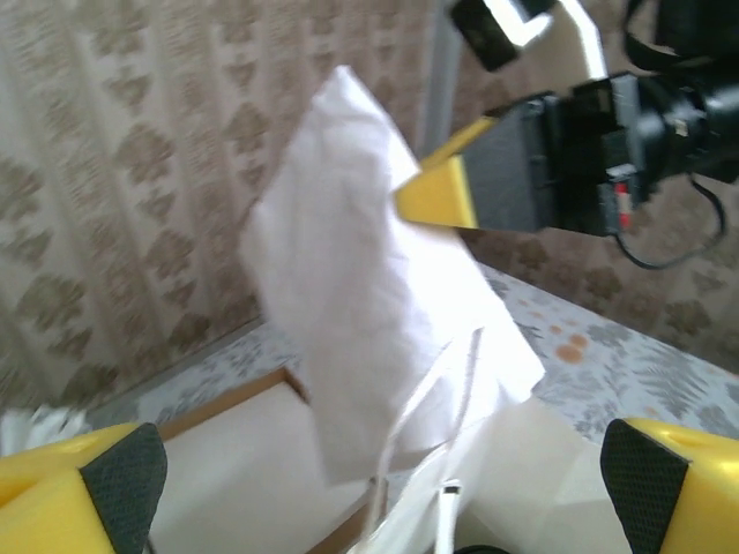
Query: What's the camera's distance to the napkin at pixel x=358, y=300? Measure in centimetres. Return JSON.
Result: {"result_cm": 24.2}
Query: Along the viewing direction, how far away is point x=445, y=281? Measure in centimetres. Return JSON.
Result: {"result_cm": 22.5}
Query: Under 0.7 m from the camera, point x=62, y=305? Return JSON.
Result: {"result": true}
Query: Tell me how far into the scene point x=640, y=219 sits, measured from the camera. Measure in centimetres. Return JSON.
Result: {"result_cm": 73.5}
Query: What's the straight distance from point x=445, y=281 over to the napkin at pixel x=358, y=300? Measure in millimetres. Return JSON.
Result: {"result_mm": 48}
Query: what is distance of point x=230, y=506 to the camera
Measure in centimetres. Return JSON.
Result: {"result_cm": 43.7}
